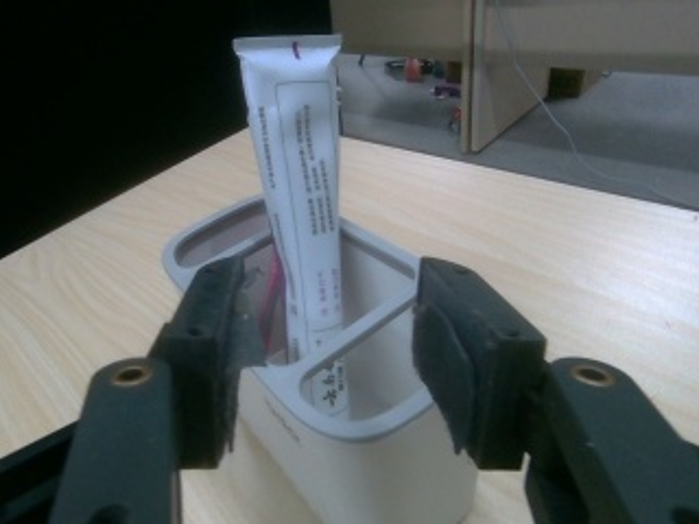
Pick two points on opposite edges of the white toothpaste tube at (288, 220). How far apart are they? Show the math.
Actual span ~ 14.0 cm
Opposite edges: (287, 38), (289, 354)
Apparent span = sqrt((289 - 287)**2 + (354 - 38)**2) = 316 px
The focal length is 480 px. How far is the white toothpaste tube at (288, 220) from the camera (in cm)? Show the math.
Distance from the camera = focal length * actual span / apparent span = 480 * 14.0 / 316 = 21.3 cm
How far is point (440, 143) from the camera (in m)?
1.91
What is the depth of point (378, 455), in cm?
12.8
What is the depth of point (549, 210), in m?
0.38
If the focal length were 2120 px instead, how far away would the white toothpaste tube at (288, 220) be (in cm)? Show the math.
Distance from the camera = focal length * actual span / apparent span = 2120 * 14.0 / 316 = 93.9 cm
